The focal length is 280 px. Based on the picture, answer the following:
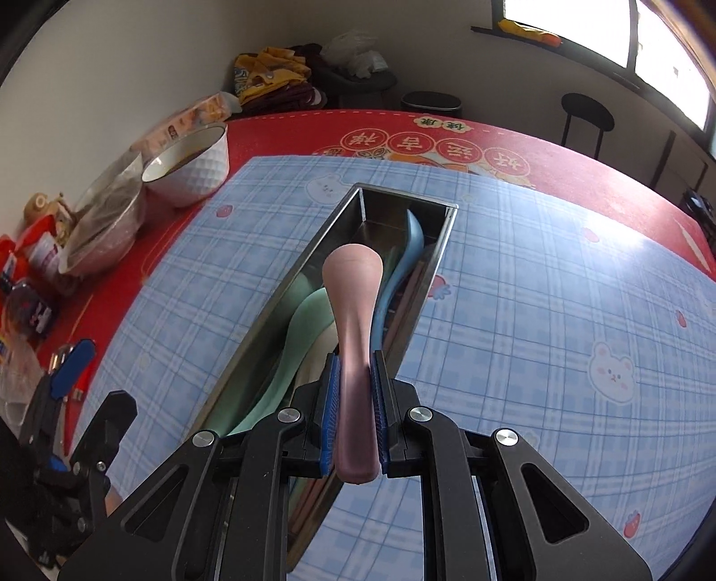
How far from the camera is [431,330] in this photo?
0.198 m

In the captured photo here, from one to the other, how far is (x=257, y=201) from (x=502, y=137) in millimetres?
403

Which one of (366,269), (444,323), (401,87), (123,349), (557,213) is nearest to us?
(366,269)

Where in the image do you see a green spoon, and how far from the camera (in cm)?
[286,352], 19.6 cm

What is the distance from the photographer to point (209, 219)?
0.313 meters

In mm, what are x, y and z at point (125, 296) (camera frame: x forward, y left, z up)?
(264, 288, 0)

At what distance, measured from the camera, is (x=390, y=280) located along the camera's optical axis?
0.197 metres

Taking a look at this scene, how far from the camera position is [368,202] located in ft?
0.818

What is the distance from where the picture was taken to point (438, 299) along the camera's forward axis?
0.696 feet

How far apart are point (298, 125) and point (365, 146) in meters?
0.179

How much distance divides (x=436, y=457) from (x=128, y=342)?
31.5cm

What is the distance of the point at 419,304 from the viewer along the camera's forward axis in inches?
6.52

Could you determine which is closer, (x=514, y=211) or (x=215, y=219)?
(x=514, y=211)

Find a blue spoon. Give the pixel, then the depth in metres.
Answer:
(404, 263), 0.201 metres

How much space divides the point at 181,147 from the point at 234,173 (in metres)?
0.126

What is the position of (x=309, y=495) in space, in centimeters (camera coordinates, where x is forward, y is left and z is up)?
(14.2, 2.8, -12.6)

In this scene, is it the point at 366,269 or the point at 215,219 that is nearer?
the point at 366,269

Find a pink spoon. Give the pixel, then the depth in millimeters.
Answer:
(355,304), 140 millimeters

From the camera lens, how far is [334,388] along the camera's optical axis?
9.8cm

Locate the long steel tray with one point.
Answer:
[277, 308]

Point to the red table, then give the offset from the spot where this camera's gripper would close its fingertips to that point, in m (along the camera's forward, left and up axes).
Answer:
(277,129), offset (0.319, 0.147, 0.359)

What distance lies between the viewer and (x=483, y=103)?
0.830 m

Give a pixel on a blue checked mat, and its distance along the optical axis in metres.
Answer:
(537,313), 0.192 metres
